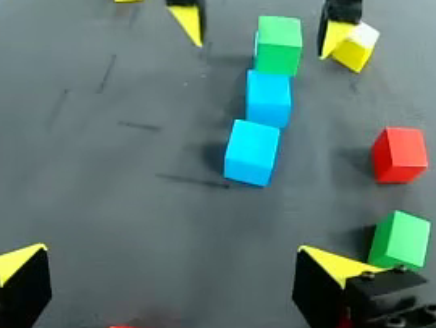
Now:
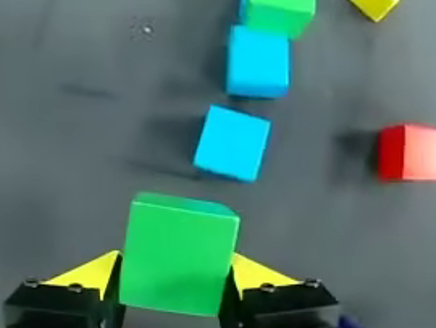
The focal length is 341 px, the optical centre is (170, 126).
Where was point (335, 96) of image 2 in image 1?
[330, 123]
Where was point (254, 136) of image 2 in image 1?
[267, 142]
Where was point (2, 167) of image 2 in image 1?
[60, 180]
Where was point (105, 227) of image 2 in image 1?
[148, 226]
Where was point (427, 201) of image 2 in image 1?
[424, 198]
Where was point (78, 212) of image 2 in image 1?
[124, 215]
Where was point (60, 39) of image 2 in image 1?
[118, 90]
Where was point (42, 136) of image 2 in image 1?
[99, 157]
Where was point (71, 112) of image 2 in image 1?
[125, 140]
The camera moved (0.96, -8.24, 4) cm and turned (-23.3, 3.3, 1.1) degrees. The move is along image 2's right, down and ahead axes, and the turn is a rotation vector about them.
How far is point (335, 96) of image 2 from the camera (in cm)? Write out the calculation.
In image 1: (330, 123)
Lens distortion: too large to triangulate
Depth ≈ 18.6 cm
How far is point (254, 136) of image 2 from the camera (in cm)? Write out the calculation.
In image 1: (267, 142)
Lens distortion: small
Corrected for the turn = (267, 142) rotated by (23.3, -3.3, -1.1) degrees = (251, -3)
Shift in y = -3 - 136 = -139 px
Pixels from centre = -3 - 126 = -129 px
Depth = (focal length × move down - pixels from centre × move ahead) / shift = (341 × (-8.24) - (-129) × 4) / (-139) = (-2809.84 - (-516)) / (-139) = -2293.84 / (-139) = 16.5 cm
